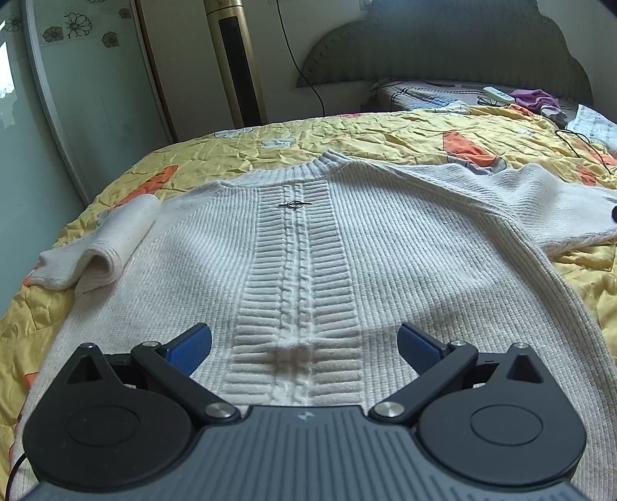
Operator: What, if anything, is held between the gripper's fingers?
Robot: Nothing is held between the gripper's fingers, which are apart.
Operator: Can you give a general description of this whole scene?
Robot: A pale knit sweater is laid out on a bed with a yellow quilted cover that has orange patches. A dark grey curved headboard, some bedding and a purple cloth are at the back, and a glossy panel with flower designs is on the left. Two dark gripper fingers with blue pads reach in from the bottom edge.
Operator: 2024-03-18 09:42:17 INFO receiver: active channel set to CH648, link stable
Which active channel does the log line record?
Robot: The log line records the active channel as CH648.
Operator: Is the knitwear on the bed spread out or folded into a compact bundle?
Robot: It is spread out across the bed, with its sleeves out to the sides.
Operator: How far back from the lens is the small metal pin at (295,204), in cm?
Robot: 33.9 centimetres or so.
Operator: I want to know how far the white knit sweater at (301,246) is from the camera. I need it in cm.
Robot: About 27.8 centimetres.
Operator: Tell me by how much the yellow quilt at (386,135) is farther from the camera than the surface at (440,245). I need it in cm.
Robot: Estimated 24.7 centimetres.
